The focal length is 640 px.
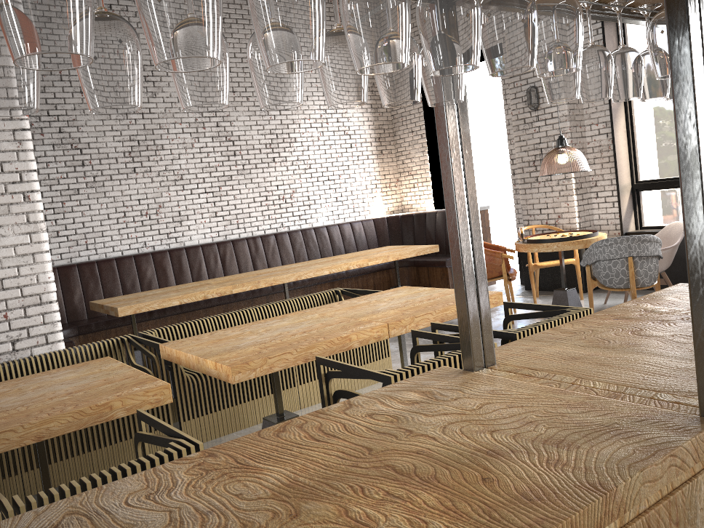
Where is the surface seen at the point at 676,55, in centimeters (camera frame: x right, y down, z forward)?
(55, -35, 109)

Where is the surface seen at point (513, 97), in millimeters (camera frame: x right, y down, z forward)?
(2089, -2156, 8285)

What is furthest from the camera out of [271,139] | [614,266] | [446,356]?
[271,139]

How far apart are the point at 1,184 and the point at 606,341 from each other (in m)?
3.92

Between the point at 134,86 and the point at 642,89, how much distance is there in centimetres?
151

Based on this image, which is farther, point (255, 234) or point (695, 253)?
point (255, 234)

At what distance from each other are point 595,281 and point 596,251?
43cm

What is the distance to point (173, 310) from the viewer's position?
296 inches

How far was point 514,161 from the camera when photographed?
888cm

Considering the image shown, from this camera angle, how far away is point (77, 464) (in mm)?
3861

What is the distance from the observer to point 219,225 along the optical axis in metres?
8.94

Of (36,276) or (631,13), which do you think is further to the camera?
(36,276)

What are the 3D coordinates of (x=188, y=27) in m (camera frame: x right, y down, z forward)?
(-0.18, -0.26, 0.70)

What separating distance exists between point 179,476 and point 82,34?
32.2 inches

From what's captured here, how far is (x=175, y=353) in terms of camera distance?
3747 mm

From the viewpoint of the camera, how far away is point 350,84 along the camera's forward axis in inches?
46.8

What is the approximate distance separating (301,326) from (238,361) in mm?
771

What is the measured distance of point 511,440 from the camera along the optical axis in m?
1.16

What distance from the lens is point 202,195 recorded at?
8778mm

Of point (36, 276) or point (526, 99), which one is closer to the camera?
point (36, 276)

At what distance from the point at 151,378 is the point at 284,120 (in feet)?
22.8

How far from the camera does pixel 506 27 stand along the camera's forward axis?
1.03 m

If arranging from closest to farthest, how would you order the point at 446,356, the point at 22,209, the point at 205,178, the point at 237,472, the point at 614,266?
the point at 237,472 < the point at 446,356 < the point at 22,209 < the point at 614,266 < the point at 205,178
